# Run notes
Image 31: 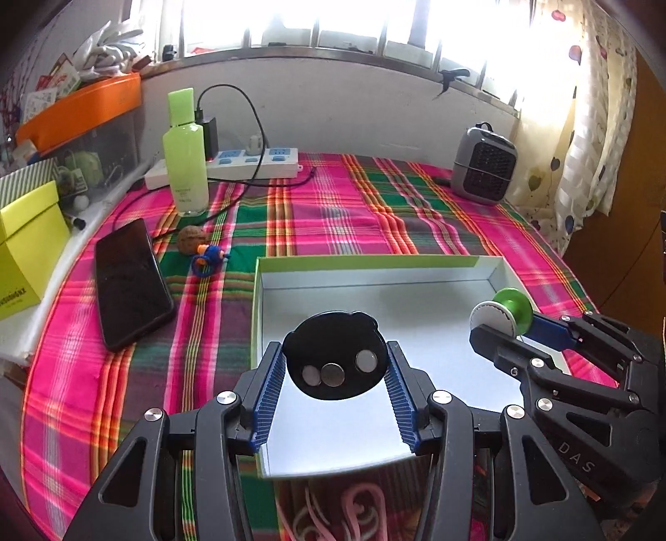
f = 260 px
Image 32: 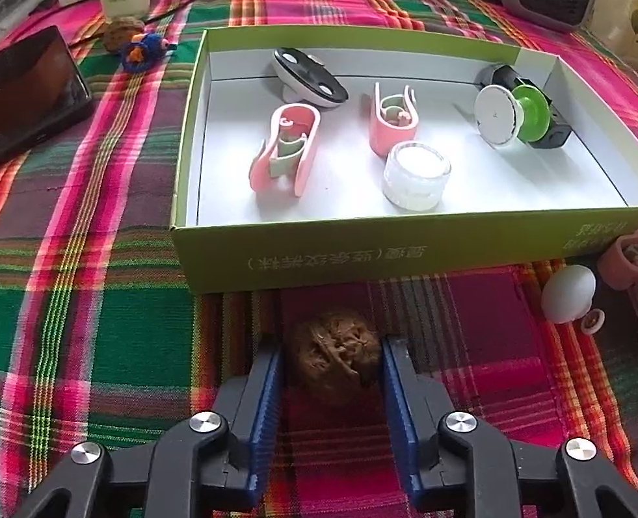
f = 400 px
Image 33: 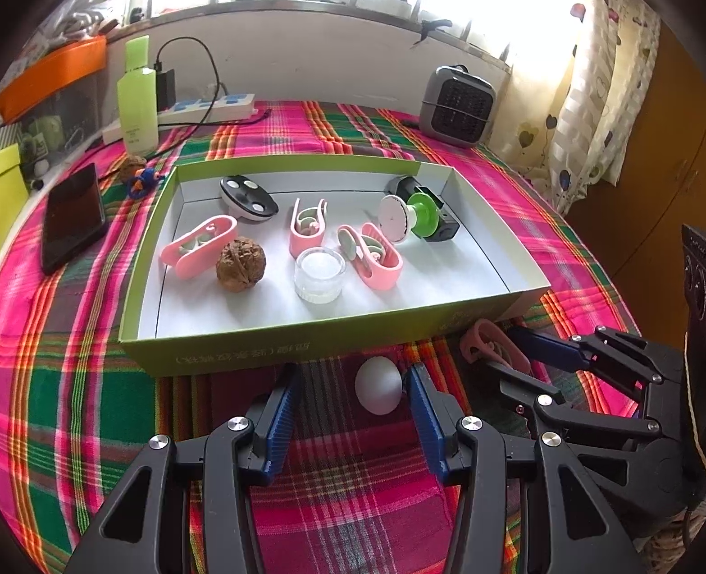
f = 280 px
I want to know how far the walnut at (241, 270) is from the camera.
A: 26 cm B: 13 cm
B
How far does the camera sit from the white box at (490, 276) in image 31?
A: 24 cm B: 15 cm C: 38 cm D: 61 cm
A
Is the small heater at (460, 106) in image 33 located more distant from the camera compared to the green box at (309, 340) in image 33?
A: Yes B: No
A
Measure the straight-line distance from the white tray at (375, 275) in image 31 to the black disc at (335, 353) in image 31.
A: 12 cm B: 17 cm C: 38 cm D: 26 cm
A
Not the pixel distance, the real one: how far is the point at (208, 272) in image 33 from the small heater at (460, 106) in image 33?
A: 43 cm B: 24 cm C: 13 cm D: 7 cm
A
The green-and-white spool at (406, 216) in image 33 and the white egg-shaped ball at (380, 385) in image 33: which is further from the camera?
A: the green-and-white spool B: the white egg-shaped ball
A
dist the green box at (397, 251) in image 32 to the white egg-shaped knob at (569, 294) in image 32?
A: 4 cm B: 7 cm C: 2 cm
B
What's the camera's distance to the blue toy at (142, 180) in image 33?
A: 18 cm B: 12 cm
A
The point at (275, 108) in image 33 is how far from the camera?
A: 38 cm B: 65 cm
A
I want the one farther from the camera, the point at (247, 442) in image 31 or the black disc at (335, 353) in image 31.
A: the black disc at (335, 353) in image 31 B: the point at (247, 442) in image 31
A
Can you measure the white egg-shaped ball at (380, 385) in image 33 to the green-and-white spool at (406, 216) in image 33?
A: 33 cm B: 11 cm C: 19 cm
B
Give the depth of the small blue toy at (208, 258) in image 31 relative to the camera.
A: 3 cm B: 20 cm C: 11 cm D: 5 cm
B
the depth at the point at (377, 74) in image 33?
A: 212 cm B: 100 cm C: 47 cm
C
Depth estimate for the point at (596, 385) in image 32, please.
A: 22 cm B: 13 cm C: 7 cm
B
